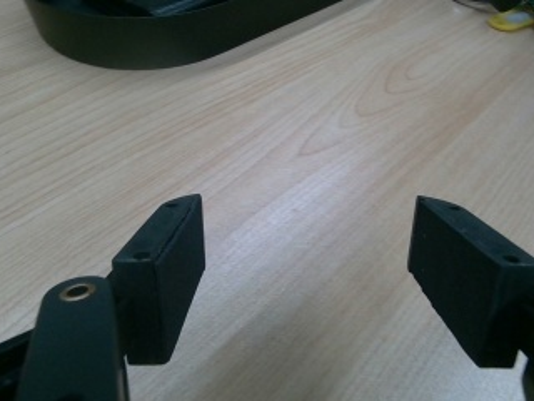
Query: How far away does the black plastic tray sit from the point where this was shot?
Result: The camera is separated from the black plastic tray by 196 millimeters.
